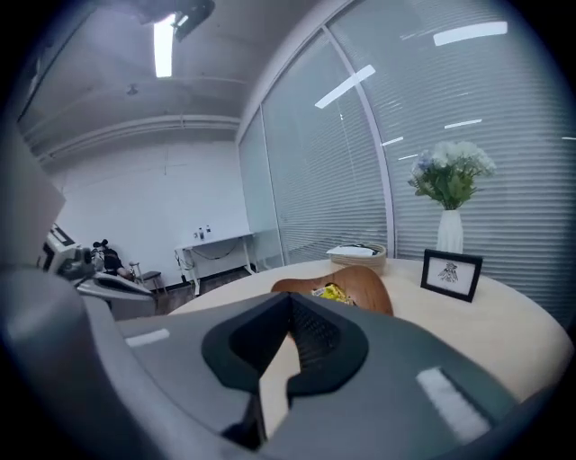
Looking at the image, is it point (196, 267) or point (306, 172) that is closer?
point (306, 172)

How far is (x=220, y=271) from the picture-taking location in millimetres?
2144

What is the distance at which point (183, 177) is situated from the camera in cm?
187.0

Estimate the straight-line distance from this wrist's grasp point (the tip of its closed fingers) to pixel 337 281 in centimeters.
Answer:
27.6

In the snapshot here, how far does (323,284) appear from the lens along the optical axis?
340mm

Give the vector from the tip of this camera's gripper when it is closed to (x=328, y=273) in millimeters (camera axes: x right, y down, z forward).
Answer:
(154, 126, 392)

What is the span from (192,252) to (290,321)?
2407mm

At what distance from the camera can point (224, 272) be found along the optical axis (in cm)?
219.5

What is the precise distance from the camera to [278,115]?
42.91 inches

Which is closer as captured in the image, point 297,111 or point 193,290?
point 297,111

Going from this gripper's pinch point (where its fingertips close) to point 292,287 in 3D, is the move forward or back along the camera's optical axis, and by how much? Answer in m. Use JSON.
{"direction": "forward", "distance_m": 0.212}

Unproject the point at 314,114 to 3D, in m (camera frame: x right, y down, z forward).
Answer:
(0.163, -0.782, 0.773)

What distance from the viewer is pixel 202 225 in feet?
6.59

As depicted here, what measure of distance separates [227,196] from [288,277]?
2132 millimetres

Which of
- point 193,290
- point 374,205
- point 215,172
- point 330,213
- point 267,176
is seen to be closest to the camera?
point 374,205

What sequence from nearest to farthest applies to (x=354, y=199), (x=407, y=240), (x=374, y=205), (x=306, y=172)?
1. (x=407, y=240)
2. (x=374, y=205)
3. (x=354, y=199)
4. (x=306, y=172)

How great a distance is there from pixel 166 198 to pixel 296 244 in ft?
7.40

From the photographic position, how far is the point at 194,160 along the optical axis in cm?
195.3

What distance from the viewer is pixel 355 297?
0.924 ft

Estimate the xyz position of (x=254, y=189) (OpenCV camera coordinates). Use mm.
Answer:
(-511, -535, 1820)

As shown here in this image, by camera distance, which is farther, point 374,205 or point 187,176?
point 187,176

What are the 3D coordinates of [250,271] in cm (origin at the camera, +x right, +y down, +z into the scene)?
(-70.6, 78.2, 226.5)

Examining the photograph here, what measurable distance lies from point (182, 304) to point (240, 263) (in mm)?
1146

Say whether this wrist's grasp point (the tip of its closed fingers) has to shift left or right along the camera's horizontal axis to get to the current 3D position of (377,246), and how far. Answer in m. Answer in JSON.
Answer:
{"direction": "right", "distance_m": 0.322}

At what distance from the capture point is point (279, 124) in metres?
1.11

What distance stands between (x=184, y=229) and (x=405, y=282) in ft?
8.50

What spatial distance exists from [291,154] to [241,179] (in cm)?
148.9
